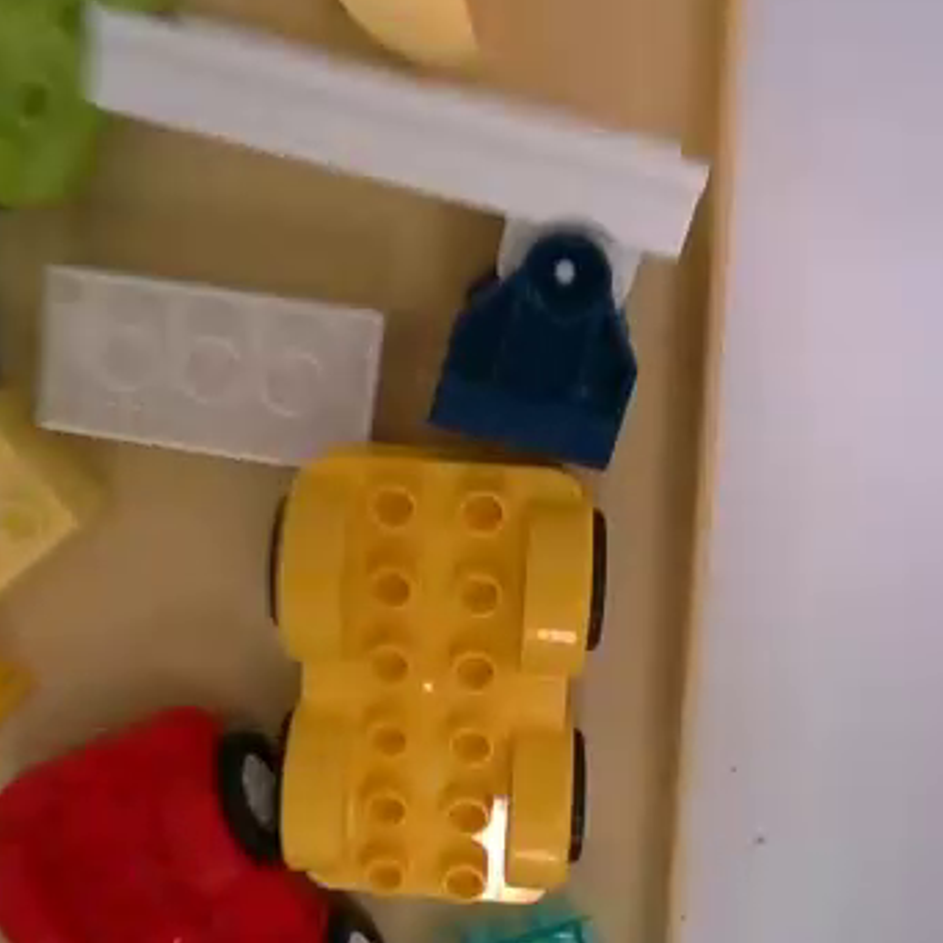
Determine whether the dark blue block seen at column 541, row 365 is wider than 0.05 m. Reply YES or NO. NO
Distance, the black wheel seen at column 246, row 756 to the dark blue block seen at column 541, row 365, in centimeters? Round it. About 11 cm
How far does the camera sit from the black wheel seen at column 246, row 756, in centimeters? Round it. About 23 cm
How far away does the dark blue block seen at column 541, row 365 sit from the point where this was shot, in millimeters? About 184 mm
